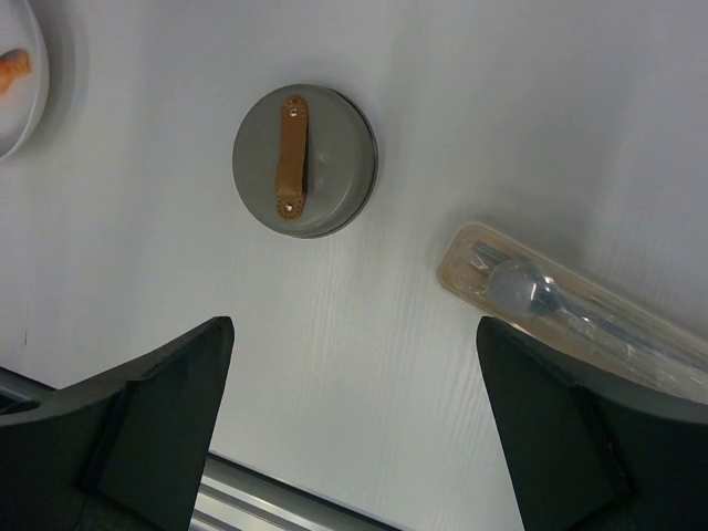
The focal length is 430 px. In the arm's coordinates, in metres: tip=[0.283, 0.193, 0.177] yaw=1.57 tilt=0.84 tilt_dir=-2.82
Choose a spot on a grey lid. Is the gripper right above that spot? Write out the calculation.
Grey lid: pixel (340, 138)
Where the gripper would land: (433, 278)
Error right in the image ≈ -0.059 m
Error up in the image ≈ 0.094 m
Image right, in the arm's axes = (cos(yaw), sin(yaw)) = (cos(1.57), sin(1.57)) = (0.001, 1.000)
Image up, in the arm's axes = (-sin(yaw), cos(yaw)) = (-1.000, 0.001)
Move = error right × image right + error up × image up = -0.059 × (0.001, 1.000) + 0.094 × (-1.000, 0.001) = (-0.094, -0.059) m
Goal = tip + move = (0.283, 0.193) + (-0.094, -0.059) = (0.189, 0.134) m
Length of the move = √((-0.094)² + (-0.059)²) = 0.111 m
Lined up (within 0.02 m)? 0.111 ≥ 0.02, so no
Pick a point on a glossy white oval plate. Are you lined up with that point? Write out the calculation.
Glossy white oval plate: pixel (23, 102)
Where the gripper would land: (433, 278)
Error right in the image ≈ -0.374 m
Error up in the image ≈ 0.154 m
Image right, in the arm's axes = (cos(yaw), sin(yaw)) = (cos(1.57), sin(1.57)) = (0.001, 1.000)
Image up, in the arm's axes = (-sin(yaw), cos(yaw)) = (-1.000, 0.001)
Move = error right × image right + error up × image up = -0.374 × (0.001, 1.000) + 0.154 × (-1.000, 0.001) = (-0.154, -0.374) m
Goal = tip + move = (0.283, 0.193) + (-0.154, -0.374) = (0.129, -0.181) m
Length of the move = √((-0.154)² + (-0.374)²) = 0.404 m
Lined up (within 0.02 m)? 0.404 ≥ 0.02, so no
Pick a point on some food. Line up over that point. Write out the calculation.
Food: pixel (20, 66)
Where the gripper would land: (433, 278)
Error right in the image ≈ -0.364 m
Error up in the image ≈ 0.181 m
Image right, in the arm's axes = (cos(yaw), sin(yaw)) = (cos(1.57), sin(1.57)) = (0.001, 1.000)
Image up, in the arm's axes = (-sin(yaw), cos(yaw)) = (-1.000, 0.001)
Move = error right × image right + error up × image up = -0.364 × (0.001, 1.000) + 0.181 × (-1.000, 0.001) = (-0.181, -0.364) m
Goal = tip + move = (0.283, 0.193) + (-0.181, -0.364) = (0.102, -0.171) m
Length of the move = √((-0.181)² + (-0.364)²) = 0.407 m
Lined up before moving (within 0.02 m)? 0.407 ≥ 0.02, so no
